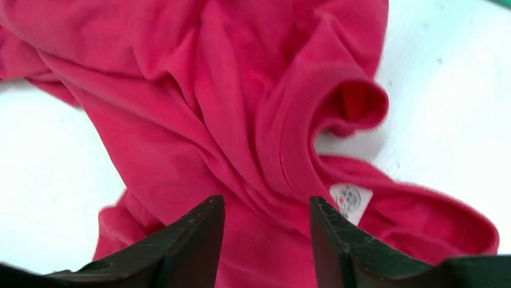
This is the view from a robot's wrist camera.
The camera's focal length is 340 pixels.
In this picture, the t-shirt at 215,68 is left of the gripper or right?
left
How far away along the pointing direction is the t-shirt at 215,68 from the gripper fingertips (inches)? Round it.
4
